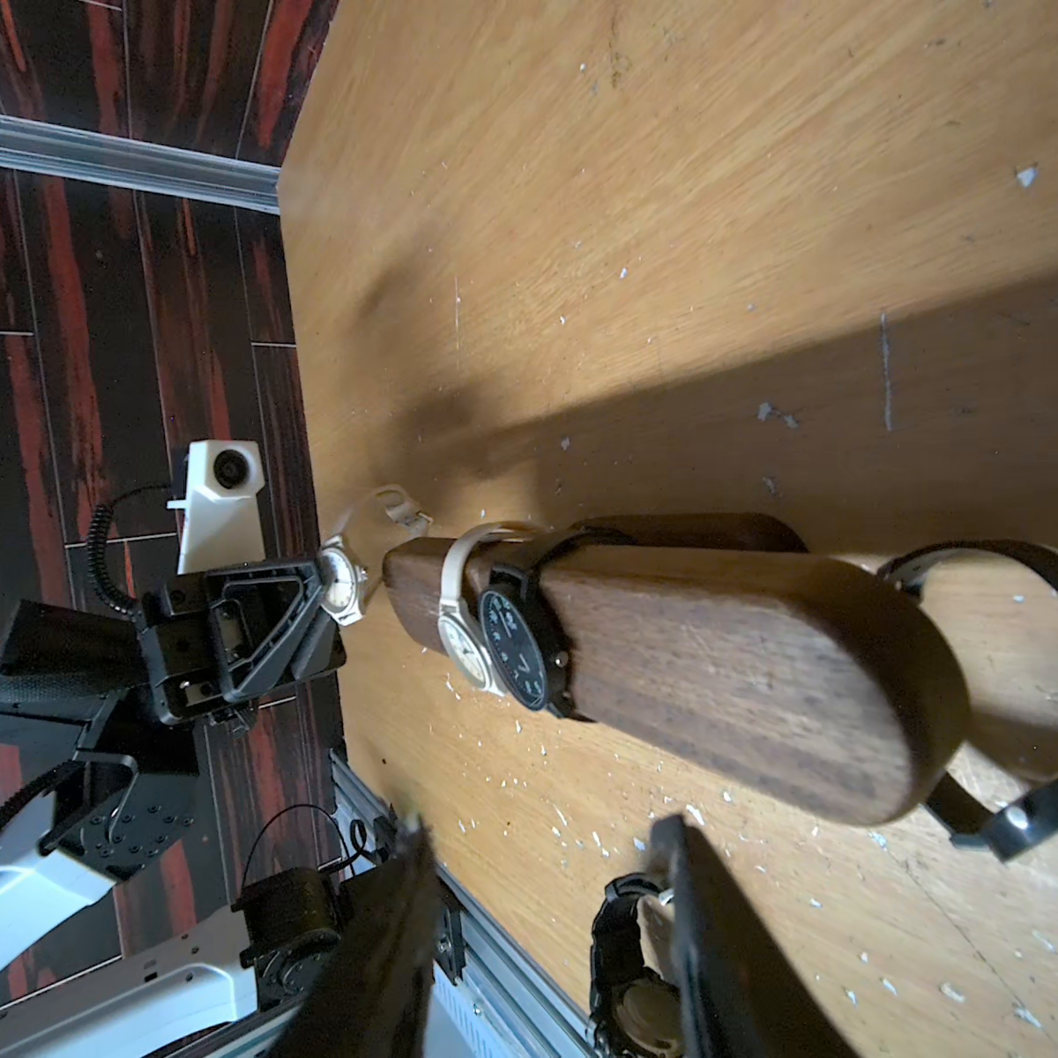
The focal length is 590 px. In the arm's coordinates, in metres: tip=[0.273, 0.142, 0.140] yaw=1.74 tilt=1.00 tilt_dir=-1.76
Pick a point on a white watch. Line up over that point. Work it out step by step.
White watch: at (458, 626)
Spot straight below the gripper: (759, 755)
Error right in the image ≈ -0.113 m
Error up in the image ≈ -0.002 m
Image right, in the arm's axes = (cos(yaw), sin(yaw)) = (cos(1.74), sin(1.74)) = (-0.168, 0.986)
Image up, in the arm's axes = (-sin(yaw), cos(yaw)) = (-0.986, -0.168)
Move = error right × image right + error up × image up = -0.113 × (-0.168, 0.986) + (-0.002) × (-0.986, -0.168) = (0.021, -0.111) m
Target = tip + move = (0.273, 0.142) + (0.021, -0.111) = (0.294, 0.031) m
Length of the move = √(0.021² + (-0.111)²) = 0.113 m
Lined up before the move (within 0.02 m)? 0.113 ≥ 0.02, so no
